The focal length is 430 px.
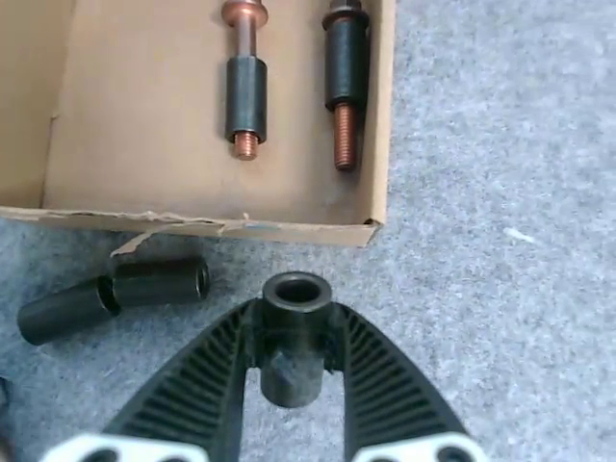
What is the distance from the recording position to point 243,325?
0.111 metres

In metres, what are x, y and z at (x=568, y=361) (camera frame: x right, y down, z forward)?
(0.104, 0.054, 0.181)

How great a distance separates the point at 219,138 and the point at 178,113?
23 mm

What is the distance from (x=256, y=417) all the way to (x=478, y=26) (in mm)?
205

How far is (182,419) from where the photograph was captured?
0.269 ft

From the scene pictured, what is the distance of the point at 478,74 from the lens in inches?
8.07

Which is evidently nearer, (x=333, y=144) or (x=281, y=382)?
(x=281, y=382)

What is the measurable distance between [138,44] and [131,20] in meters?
0.014

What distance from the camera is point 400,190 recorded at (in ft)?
0.645

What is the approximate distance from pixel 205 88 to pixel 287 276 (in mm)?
125

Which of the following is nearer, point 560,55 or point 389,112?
point 389,112

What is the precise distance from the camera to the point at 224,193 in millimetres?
197

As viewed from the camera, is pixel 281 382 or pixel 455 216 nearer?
pixel 281 382

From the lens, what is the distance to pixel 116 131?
0.203 metres

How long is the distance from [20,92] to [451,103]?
18.7 cm

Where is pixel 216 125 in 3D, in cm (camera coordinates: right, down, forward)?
(-4.8, -4.9, 20.2)

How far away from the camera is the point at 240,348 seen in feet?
0.344

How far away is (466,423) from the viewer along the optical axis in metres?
0.178

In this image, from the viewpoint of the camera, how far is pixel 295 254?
7.59 inches

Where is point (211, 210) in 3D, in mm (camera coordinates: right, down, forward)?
(-49, -9, 196)

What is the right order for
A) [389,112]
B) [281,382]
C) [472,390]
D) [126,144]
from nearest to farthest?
[281,382], [389,112], [472,390], [126,144]

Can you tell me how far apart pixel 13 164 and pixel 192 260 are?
8.3 cm

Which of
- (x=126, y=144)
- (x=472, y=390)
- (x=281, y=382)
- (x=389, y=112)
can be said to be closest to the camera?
(x=281, y=382)
